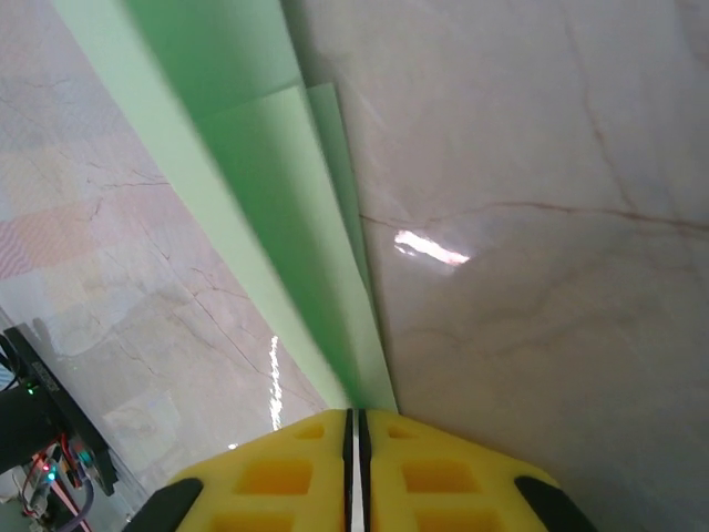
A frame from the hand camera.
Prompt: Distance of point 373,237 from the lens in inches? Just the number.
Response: 2.9

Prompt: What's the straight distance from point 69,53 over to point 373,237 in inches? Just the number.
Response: 4.5

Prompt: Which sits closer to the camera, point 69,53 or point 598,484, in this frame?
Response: point 598,484

